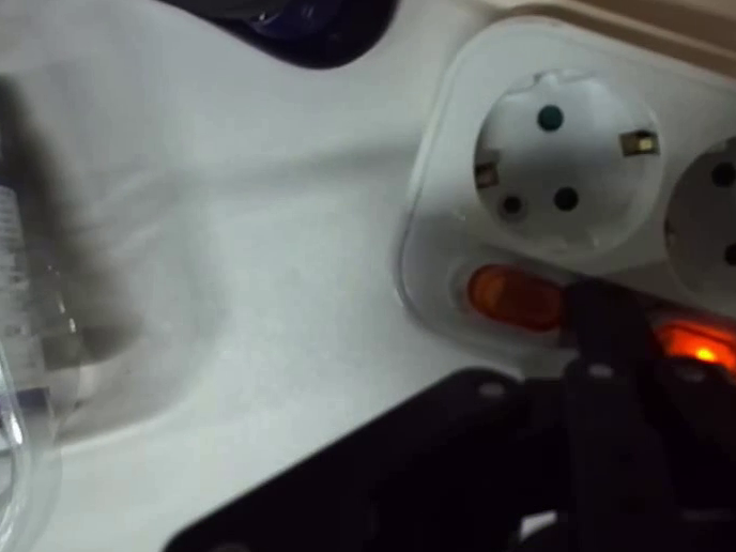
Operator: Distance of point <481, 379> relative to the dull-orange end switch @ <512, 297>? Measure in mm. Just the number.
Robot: 51
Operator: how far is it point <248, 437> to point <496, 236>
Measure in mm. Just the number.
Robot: 100
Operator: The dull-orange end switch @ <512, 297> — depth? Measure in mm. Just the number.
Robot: 168
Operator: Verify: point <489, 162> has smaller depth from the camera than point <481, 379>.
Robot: Nope.
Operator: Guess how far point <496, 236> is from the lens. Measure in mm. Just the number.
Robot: 165
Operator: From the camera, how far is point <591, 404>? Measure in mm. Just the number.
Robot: 113
